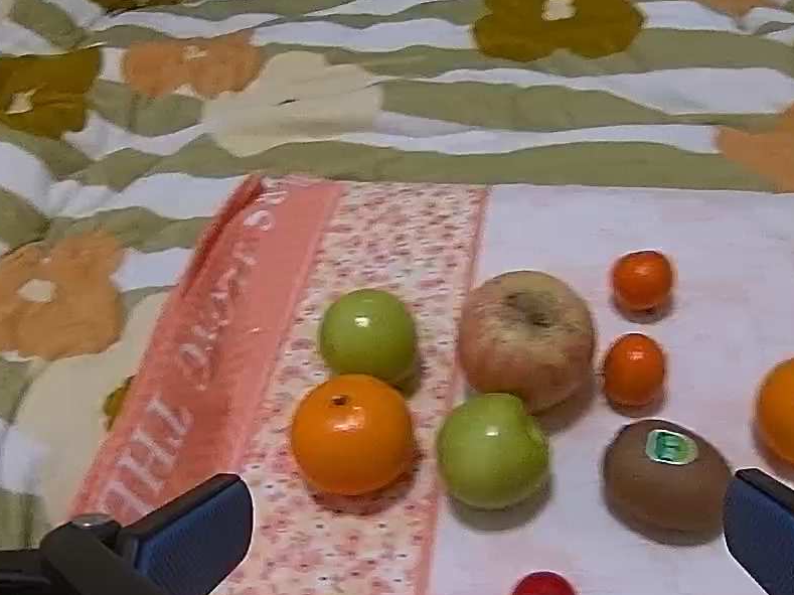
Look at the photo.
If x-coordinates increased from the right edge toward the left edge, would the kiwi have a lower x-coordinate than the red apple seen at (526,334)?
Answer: Yes.
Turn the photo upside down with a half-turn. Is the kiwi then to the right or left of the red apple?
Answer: Left.
